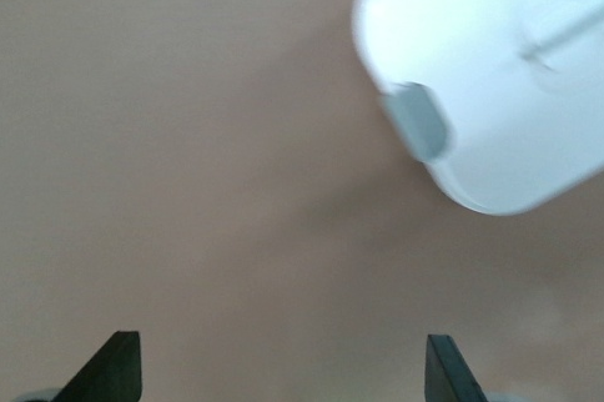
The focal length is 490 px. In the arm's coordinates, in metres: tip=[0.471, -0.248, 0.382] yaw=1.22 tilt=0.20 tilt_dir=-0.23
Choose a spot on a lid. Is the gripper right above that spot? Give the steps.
Lid: at (532, 33)
Going straight down, the gripper lands at: (297, 118)
Error right in the image ≈ 0.187 m
Error up in the image ≈ 0.092 m
Image right, in the arm's axes = (cos(yaw), sin(yaw)) = (cos(1.22), sin(1.22)) = (0.344, 0.939)
Image up, in the arm's axes = (-sin(yaw), cos(yaw)) = (-0.939, 0.344)
Move = error right × image right + error up × image up = 0.187 × (0.344, 0.939) + 0.092 × (-0.939, 0.344) = (-0.022, 0.207) m
Target = tip + move = (0.471, -0.248) + (-0.022, 0.207) = (0.449, -0.041) m
Length of the move = √((-0.022)² + 0.207²) = 0.208 m
Lined up (within 0.02 m)? 0.208 ≥ 0.02, so no
